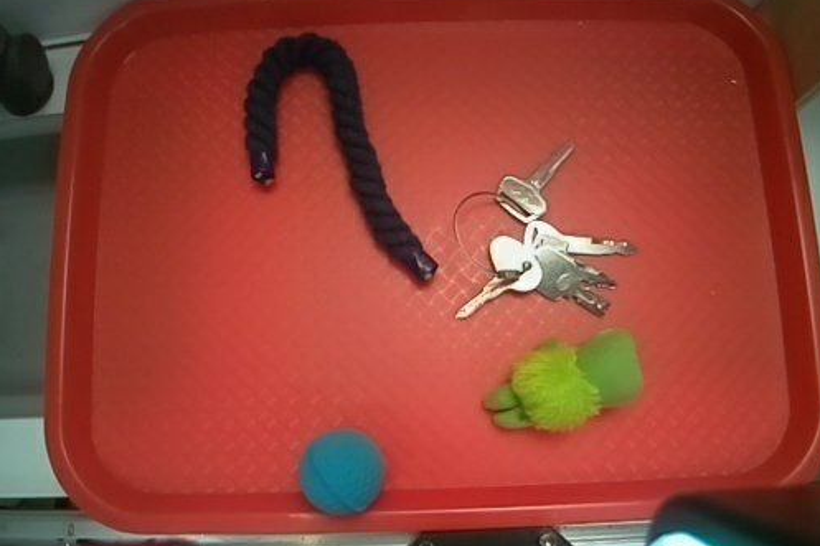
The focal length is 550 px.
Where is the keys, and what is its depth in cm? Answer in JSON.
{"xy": [541, 259], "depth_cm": 29.4}
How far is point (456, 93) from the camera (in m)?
0.303
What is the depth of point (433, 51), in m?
0.305
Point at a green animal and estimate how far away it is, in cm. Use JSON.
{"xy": [568, 385], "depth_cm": 27.1}
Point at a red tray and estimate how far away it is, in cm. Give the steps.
Position in the image: (736, 51)
Opposite edges: (54, 261), (818, 250)
Span in pixels = √((818 − 54)² + (261 − 250)²) = 764 px
True span ≈ 41.2 cm
Depth = focal length × true span ÷ span in pixels = 550 × 41.2 ÷ 764 = 29.7 cm
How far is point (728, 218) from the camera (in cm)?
30.4
